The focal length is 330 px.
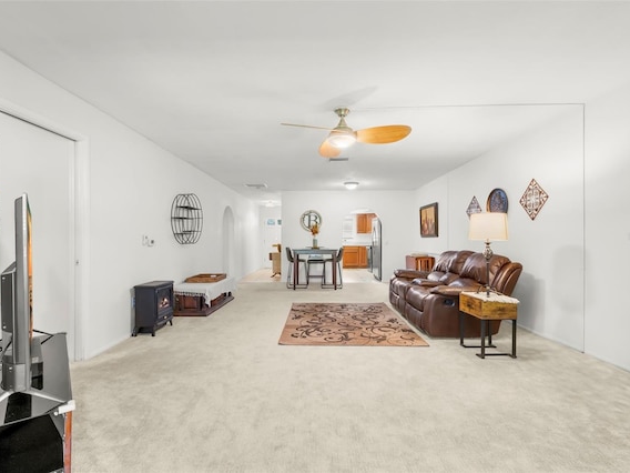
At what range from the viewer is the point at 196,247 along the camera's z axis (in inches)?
230

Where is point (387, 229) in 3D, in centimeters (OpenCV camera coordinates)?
(189, -19, 858)

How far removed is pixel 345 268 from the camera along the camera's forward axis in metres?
11.6

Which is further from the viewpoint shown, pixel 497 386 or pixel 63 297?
pixel 63 297

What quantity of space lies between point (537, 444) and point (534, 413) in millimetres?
358

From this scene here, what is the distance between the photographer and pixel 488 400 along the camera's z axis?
228 centimetres

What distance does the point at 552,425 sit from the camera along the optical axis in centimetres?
197

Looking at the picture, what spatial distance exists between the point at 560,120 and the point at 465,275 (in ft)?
6.69

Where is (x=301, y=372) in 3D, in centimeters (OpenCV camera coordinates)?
(-12, 114, 275)

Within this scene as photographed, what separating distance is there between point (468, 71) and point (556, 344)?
2896 millimetres

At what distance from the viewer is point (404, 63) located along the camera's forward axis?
2.39 m

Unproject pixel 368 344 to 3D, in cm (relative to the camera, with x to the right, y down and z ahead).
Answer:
(56, 113, 345)

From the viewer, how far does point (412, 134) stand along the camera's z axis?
160 inches

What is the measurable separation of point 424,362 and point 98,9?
11.3 ft

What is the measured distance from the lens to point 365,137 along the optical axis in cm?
298

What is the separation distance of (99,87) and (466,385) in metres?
3.82

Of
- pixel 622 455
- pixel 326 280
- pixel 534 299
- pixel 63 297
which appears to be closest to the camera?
pixel 622 455

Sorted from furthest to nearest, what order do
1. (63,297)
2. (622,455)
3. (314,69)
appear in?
(63,297), (314,69), (622,455)

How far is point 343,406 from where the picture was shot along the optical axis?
2189 mm

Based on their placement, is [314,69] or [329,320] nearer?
[314,69]

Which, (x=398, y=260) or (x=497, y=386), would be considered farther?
(x=398, y=260)

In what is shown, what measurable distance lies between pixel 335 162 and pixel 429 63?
10.3ft

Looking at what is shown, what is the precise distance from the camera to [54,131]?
9.03ft
